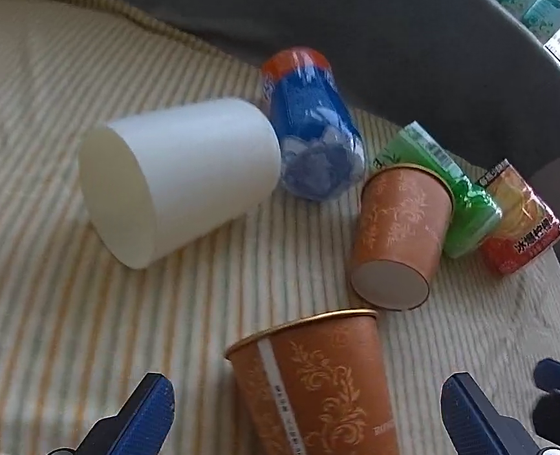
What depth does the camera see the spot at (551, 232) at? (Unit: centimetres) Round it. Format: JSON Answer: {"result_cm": 31}
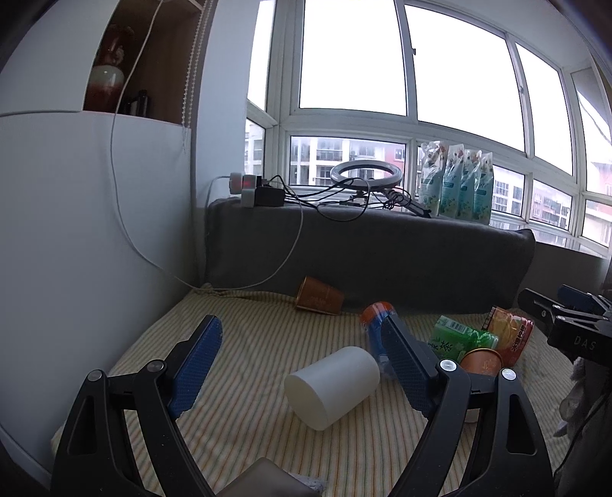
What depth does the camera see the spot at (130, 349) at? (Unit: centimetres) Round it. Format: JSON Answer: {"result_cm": 29}
